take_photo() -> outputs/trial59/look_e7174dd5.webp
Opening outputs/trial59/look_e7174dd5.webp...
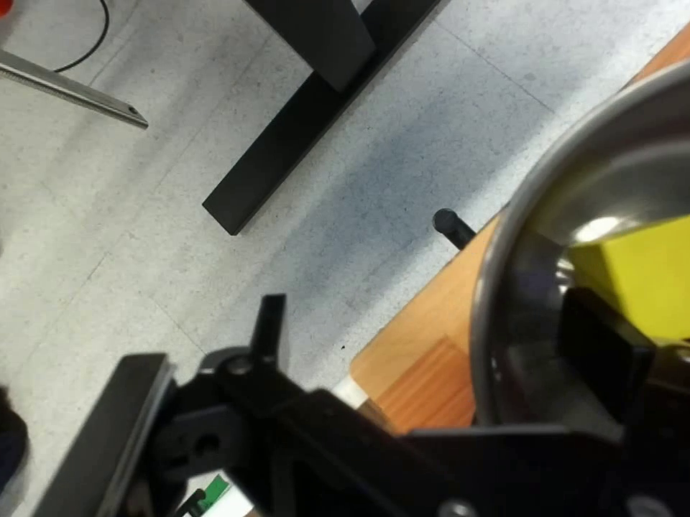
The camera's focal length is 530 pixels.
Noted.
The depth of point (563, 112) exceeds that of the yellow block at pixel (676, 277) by 21.1 in.
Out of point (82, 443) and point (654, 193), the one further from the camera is point (654, 193).
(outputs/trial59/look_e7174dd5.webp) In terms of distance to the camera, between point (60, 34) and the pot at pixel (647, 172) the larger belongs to point (60, 34).
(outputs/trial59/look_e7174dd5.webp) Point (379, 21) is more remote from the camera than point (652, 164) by 21.9 in.
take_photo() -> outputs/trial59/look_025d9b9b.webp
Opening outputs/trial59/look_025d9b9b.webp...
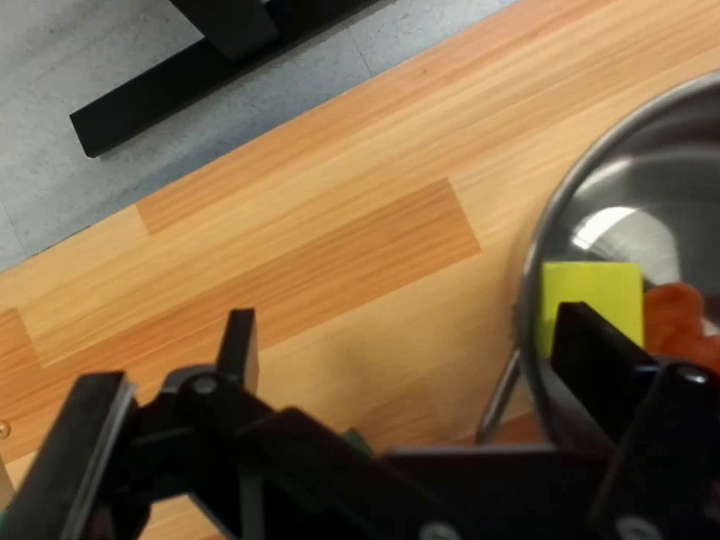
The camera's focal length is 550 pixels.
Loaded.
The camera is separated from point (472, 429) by 8.6 in.
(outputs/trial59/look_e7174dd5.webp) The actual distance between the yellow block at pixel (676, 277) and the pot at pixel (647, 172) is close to 1.5 in.
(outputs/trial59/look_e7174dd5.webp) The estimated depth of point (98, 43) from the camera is 33.7 in.
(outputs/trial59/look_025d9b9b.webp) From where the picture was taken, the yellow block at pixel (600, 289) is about 6.9 in away.
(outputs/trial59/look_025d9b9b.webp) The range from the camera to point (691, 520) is 2.9 in.
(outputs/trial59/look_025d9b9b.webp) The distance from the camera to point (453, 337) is 8.5 in.
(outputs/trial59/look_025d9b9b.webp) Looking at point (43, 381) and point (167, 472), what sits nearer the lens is point (167, 472).
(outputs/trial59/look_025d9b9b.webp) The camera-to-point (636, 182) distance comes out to 7.9 in.
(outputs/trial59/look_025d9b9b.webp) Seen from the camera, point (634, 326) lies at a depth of 6.8 in.
